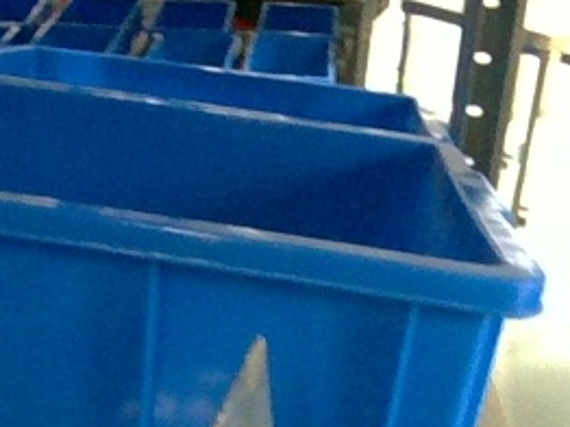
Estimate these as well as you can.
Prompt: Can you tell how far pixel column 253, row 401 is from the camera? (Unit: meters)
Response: around 0.237 m

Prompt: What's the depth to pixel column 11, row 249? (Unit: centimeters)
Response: around 32.5 cm

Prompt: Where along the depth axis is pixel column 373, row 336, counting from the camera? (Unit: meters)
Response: around 0.321 m

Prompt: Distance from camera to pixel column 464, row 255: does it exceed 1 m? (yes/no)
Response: no

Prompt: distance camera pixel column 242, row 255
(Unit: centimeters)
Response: around 31.5 cm

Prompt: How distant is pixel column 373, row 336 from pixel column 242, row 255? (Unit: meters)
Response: around 0.057 m

